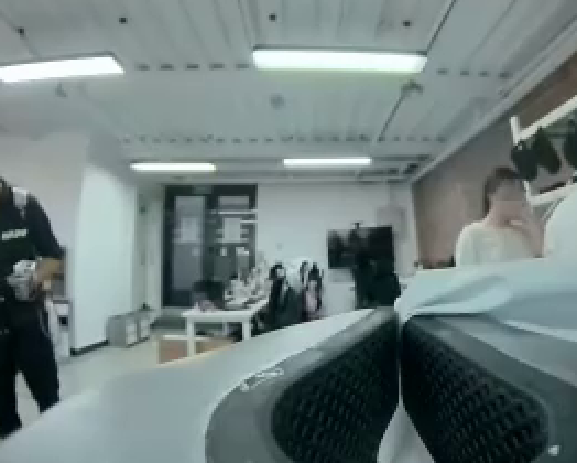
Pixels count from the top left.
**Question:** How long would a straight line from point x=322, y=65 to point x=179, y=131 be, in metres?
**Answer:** 2.941 m.

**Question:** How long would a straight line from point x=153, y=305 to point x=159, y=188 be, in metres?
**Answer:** 1.951 m.

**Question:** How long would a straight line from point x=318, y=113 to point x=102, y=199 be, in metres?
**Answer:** 3.180 m.

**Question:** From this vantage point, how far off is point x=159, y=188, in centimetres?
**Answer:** 589.2 cm.

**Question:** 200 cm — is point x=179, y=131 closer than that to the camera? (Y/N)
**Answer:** N.

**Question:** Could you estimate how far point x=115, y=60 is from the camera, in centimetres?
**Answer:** 208.3 cm.

